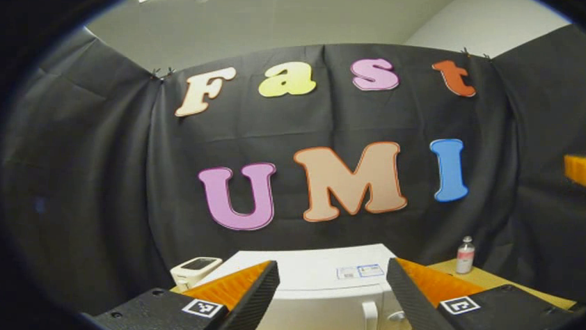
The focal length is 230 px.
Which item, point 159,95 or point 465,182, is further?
point 159,95

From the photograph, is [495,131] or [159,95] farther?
[159,95]

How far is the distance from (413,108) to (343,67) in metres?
0.282

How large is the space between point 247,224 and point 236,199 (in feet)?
0.320

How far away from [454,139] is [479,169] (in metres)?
0.157

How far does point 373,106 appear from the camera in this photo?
0.650 metres

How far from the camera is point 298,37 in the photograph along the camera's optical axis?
47.78 inches

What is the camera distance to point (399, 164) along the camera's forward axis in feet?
2.037

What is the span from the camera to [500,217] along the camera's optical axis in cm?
50.8

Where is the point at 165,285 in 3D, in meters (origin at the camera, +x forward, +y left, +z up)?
(0.741, 0.604, -0.582)

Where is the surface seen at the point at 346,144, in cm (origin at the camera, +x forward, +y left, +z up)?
(65.3, -15.9, 7.2)

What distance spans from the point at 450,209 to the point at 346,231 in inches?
14.27

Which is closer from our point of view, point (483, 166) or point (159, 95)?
point (483, 166)

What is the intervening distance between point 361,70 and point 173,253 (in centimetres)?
103.0

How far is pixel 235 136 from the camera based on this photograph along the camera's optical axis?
0.715 m

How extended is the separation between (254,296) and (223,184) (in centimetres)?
65.7

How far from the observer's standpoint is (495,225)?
0.511 metres

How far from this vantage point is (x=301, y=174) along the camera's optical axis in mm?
667

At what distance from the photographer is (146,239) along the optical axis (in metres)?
0.736

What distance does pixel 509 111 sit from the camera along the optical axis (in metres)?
0.540

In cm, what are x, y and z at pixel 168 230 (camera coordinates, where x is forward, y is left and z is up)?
(73.8, 50.1, -27.5)
